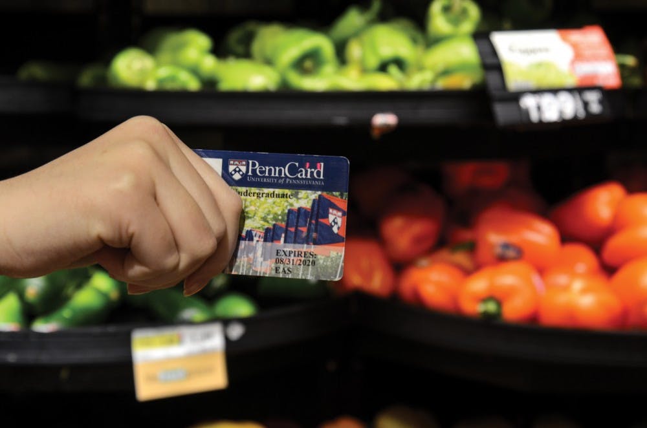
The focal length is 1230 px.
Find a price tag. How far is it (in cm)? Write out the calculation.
Position in the image: (548, 75)
Edges: (485, 72), (618, 77)
Size in pixels = sqrt((618 - 485)^2 + (77 - 72)^2) = 133 px
True size ≈ 10.6 cm
Depth = focal length * true size / size in pixels = 1230 * 10.6 / 133 = 98.0 cm
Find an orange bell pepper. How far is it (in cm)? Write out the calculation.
Position in the image: (502, 292)
Edges: (458, 298), (543, 287)
Size in pixels = sqrt((543 - 458)^2 + (298 - 287)^2) = 86 px
True size ≈ 7.2 cm
Depth = focal length * true size / size in pixels = 1230 * 7.2 / 86 = 103.0 cm
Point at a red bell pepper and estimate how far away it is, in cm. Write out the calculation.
Position in the image: (515, 238)
Edges: (476, 232), (560, 245)
Size in pixels = sqrt((560 - 476)^2 + (245 - 232)^2) = 85 px
True size ≈ 7.6 cm
Depth = focal length * true size / size in pixels = 1230 * 7.6 / 85 = 110.0 cm
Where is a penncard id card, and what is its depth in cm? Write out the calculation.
Position in the image: (286, 212)
Edges: (241, 151), (332, 279)
Size in pixels = sqrt((332 - 241)^2 + (279 - 151)^2) = 157 px
True size ≈ 7.7 cm
Depth = focal length * true size / size in pixels = 1230 * 7.7 / 157 = 60.3 cm
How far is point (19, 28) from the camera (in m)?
1.28
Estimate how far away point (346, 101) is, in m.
0.99
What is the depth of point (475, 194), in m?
1.16
